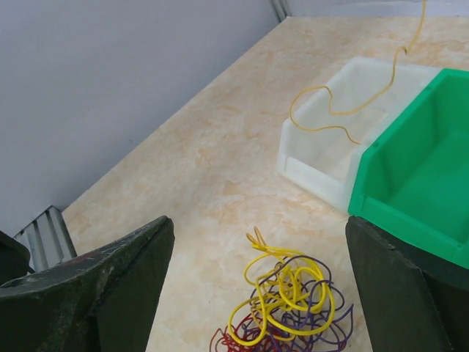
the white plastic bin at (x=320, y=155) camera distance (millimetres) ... 436
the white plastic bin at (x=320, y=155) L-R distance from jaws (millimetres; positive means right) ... 74
